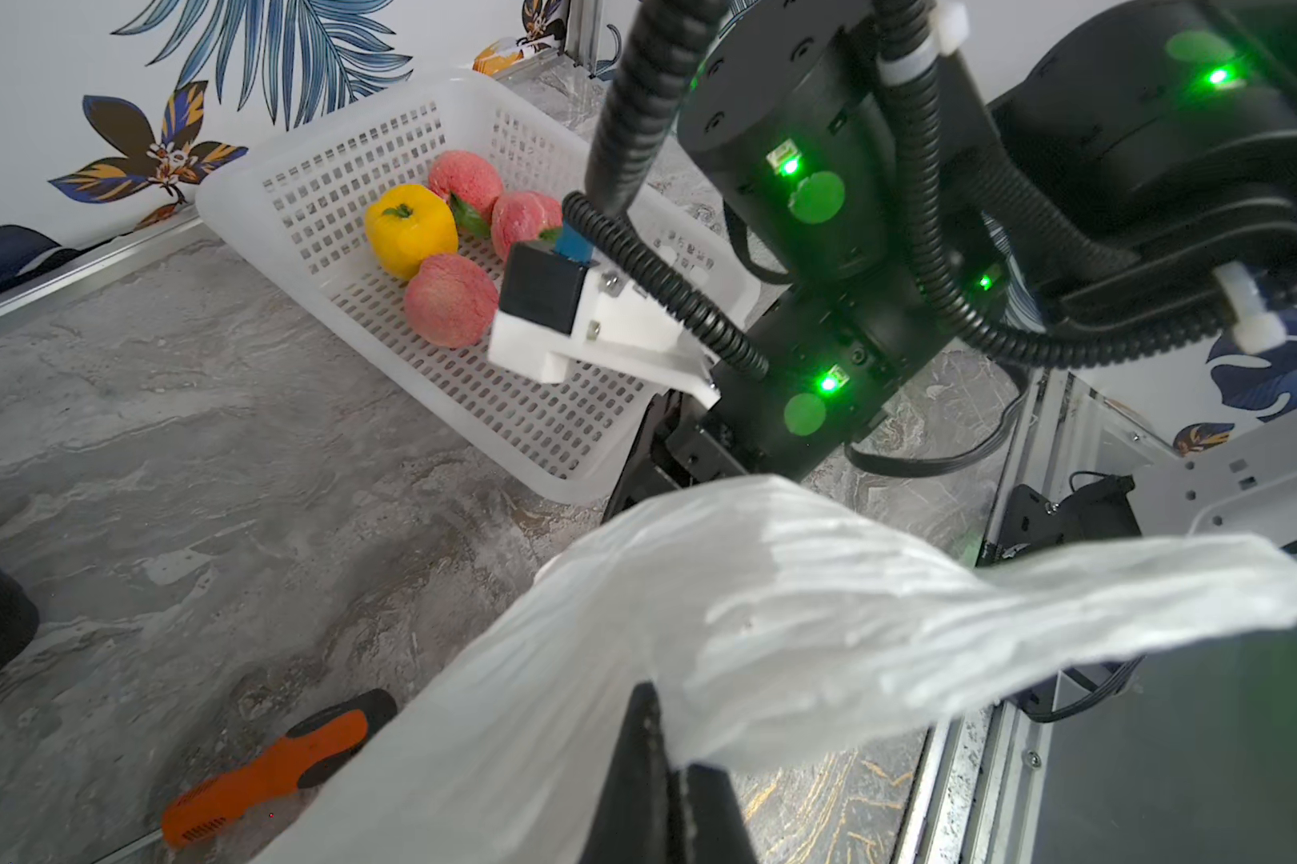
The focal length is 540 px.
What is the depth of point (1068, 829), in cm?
40.2
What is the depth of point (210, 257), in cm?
44.7
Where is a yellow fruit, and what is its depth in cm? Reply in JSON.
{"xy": [408, 222], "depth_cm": 43.6}
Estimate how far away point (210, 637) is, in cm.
33.0
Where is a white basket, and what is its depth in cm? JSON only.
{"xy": [286, 202], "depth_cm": 40.2}
